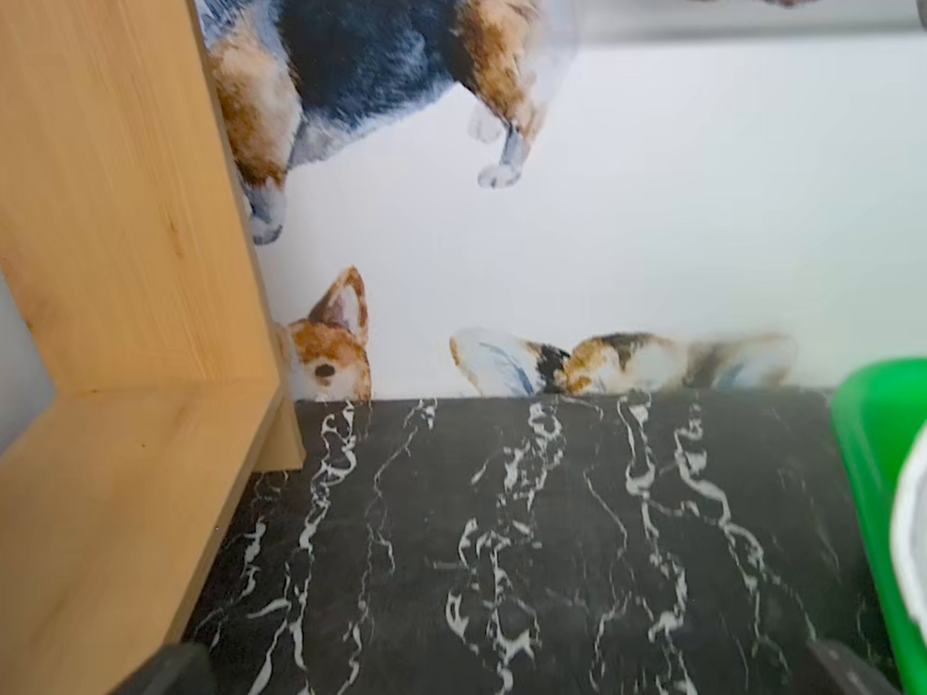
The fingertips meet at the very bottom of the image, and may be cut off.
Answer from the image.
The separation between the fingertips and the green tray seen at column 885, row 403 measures 13.1in.
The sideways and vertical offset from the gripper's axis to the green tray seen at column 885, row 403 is 8.4in to the right and 4.1in down.
